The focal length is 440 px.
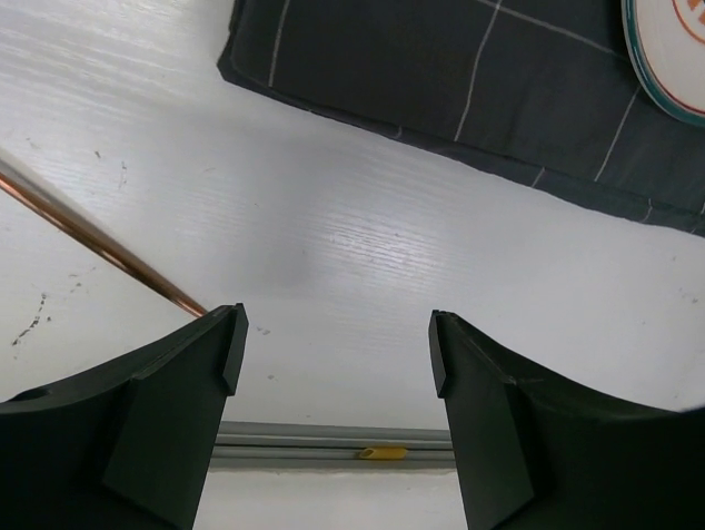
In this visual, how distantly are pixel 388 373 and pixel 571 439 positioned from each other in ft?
0.874

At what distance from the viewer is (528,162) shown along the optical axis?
0.781 feet

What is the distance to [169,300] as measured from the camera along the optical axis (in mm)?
244

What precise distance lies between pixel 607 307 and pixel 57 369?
38.1cm

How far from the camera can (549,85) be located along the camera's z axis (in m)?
0.222

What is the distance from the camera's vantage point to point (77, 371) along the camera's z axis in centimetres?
25.4

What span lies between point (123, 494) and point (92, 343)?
0.200 meters

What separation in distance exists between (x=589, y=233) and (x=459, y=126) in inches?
5.43

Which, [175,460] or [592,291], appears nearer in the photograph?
[175,460]

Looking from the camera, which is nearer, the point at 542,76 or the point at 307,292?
the point at 542,76

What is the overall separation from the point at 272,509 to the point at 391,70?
341 millimetres

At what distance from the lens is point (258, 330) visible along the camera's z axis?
0.269m

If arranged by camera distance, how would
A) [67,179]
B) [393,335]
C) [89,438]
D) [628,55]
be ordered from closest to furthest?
[89,438]
[67,179]
[628,55]
[393,335]

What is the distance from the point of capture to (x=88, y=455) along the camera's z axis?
0.221ft

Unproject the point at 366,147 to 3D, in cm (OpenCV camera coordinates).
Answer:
(0.7, -6.0, 22.5)

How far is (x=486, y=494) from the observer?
0.093 meters

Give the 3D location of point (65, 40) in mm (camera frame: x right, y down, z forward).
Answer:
(-115, -89, 173)

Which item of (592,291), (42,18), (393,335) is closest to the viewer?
(42,18)

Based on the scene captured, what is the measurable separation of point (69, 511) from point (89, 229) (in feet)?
0.583

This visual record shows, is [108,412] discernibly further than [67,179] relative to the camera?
No

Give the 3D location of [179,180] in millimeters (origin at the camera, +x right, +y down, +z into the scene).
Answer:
(-84, -41, 212)

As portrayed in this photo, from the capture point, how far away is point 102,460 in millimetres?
71

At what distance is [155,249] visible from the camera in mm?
227
